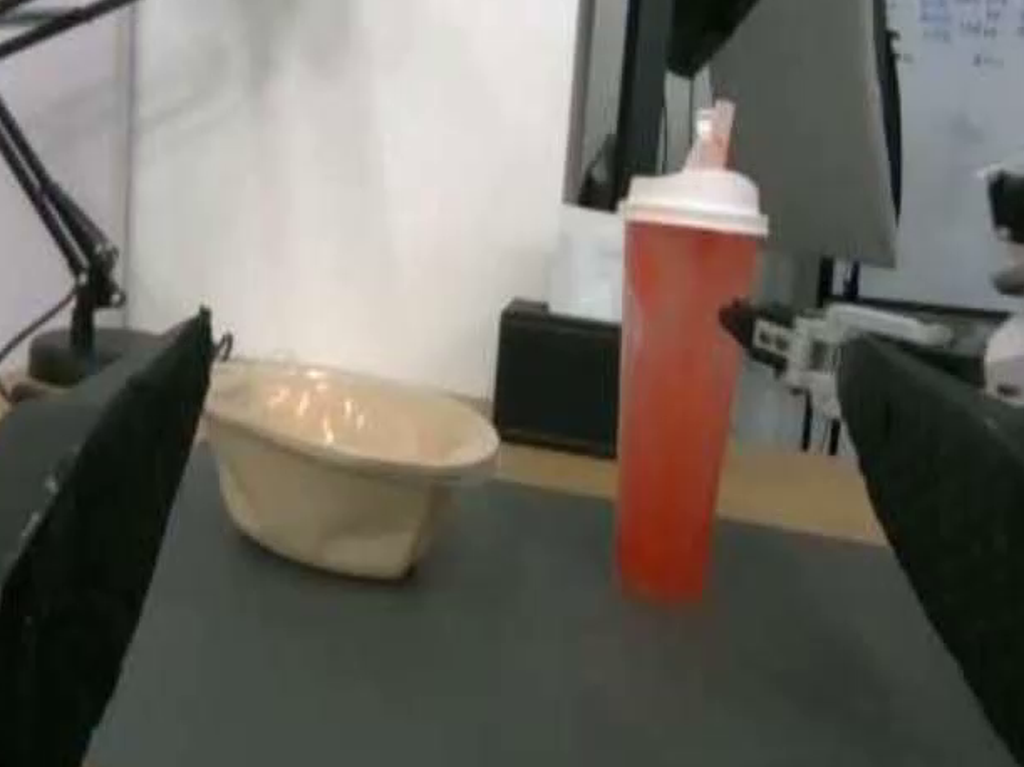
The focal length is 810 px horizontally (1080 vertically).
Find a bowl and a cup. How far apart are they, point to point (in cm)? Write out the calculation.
Bowl: pixel (347, 463), depth ≈ 42.7 cm
Cup: pixel (684, 406), depth ≈ 46.6 cm
Difference in the image plane ≈ 19.0 cm
Depth difference = 46.6 - 42.7 = 3.9 cm
Straight-line distance = sqrt(difference in the image plane^2 + depth difference^2) = sqrt(19.0^2 + 3.9^2) = 19.4 cm
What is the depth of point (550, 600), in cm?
47.6
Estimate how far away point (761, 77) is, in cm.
190.5
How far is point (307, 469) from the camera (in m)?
0.441
